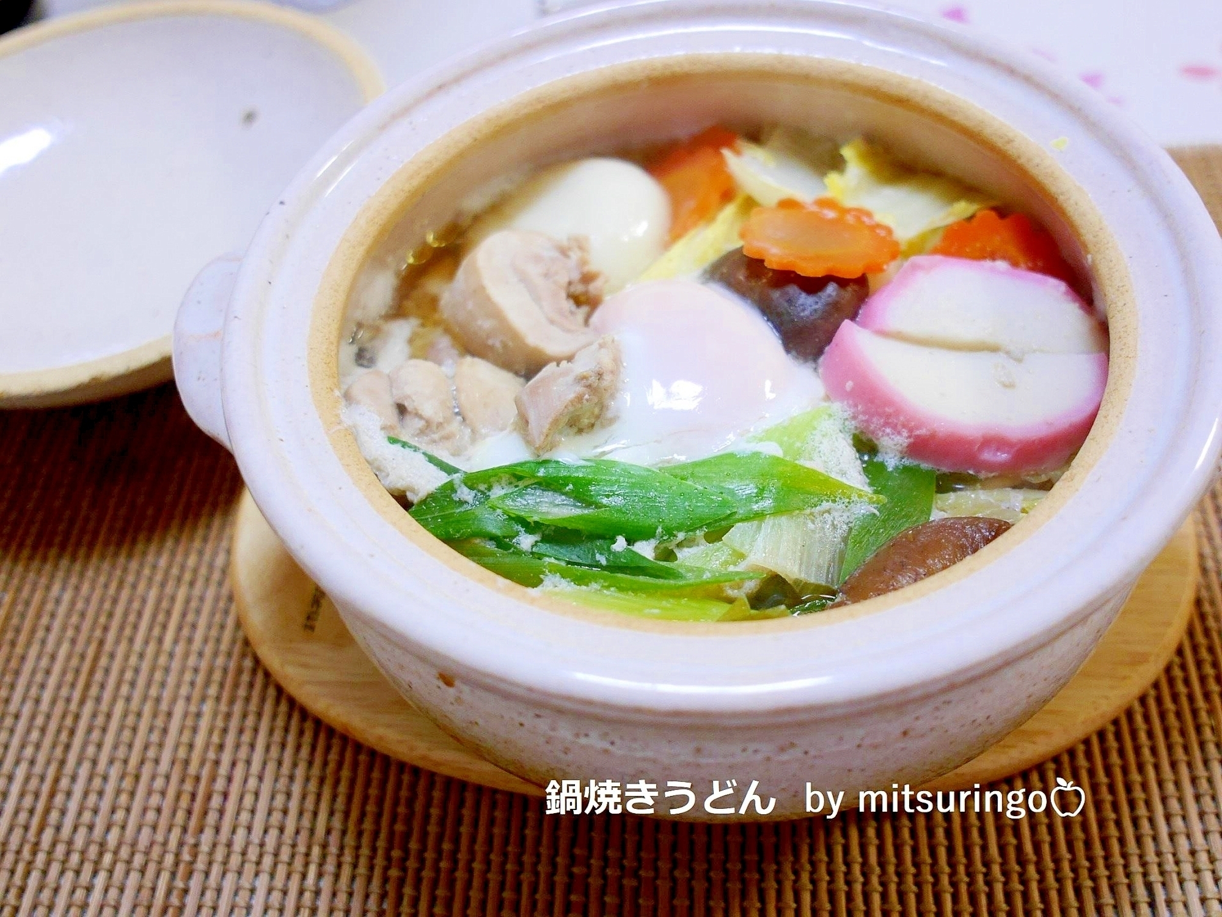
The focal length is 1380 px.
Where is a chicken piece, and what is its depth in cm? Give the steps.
Location: (522, 299)
Endpoints: (442, 316), (600, 282)
Size in the image = √((600 − 442)² + (316 − 282)²) = 162 px
Actual size ≈ 3.5 cm
Depth = focal length × actual size / size in the image = 1380 × 3.5 / 162 = 29.8 cm
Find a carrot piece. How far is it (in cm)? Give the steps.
Location: (819, 238)
Endpoints: (742, 231), (898, 247)
Size in the image = √((898 − 742)² + (247 − 231)²) = 157 px
Actual size ≈ 3.4 cm
Depth = focal length × actual size / size in the image = 1380 × 3.4 / 157 = 29.9 cm
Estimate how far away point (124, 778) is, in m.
0.288
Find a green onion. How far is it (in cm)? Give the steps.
Location: (584, 574)
Endpoints: (450, 545), (757, 577)
Size in the image = √((757 − 450)² + (577 − 545)²) = 309 px
Actual size ≈ 5.7 cm
Depth = focal length × actual size / size in the image = 1380 × 5.7 / 309 = 25.5 cm
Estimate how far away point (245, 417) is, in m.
0.243
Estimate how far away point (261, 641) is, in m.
0.295
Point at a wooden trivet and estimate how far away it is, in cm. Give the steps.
Location: (406, 733)
Endpoints: (252, 645), (1161, 667)
Size in the image = √((1161 − 252)² + (667 − 645)²) = 909 px
Actual size ≈ 18.7 cm
Depth = focal length × actual size / size in the image = 1380 × 18.7 / 909 = 28.4 cm
